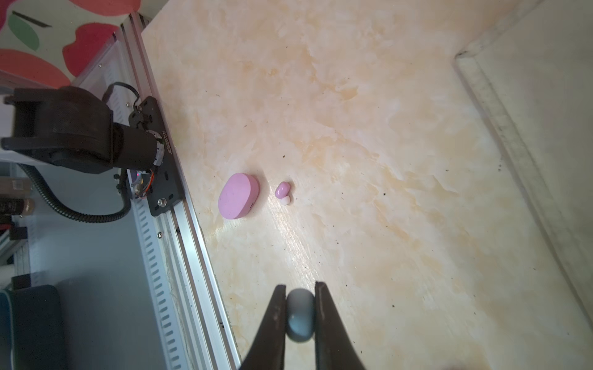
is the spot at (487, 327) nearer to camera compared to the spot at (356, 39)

Yep

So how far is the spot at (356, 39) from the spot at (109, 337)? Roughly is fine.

0.58 meters

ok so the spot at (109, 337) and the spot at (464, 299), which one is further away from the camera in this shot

The spot at (109, 337)

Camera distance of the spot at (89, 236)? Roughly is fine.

0.41 meters

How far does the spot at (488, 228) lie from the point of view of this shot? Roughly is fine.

0.19 meters

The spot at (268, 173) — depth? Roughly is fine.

0.28 meters

